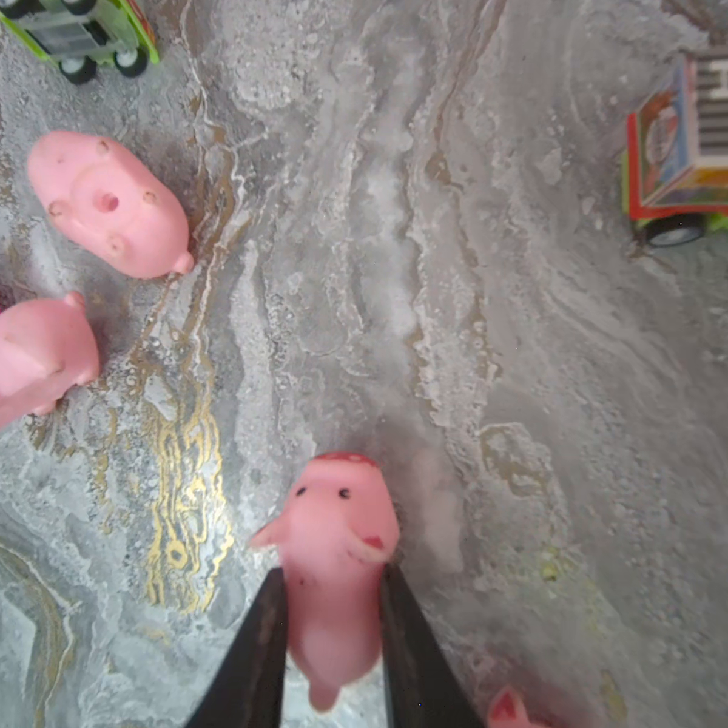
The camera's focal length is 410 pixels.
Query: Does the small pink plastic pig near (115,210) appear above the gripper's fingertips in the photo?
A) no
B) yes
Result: B) yes
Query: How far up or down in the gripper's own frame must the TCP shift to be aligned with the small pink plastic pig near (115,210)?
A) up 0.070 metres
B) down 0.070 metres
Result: A) up 0.070 metres
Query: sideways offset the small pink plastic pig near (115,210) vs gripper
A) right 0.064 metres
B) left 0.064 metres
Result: B) left 0.064 metres
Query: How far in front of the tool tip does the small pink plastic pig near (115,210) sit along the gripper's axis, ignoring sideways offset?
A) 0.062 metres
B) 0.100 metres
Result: A) 0.062 metres
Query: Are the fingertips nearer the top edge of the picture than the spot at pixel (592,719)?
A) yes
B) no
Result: A) yes
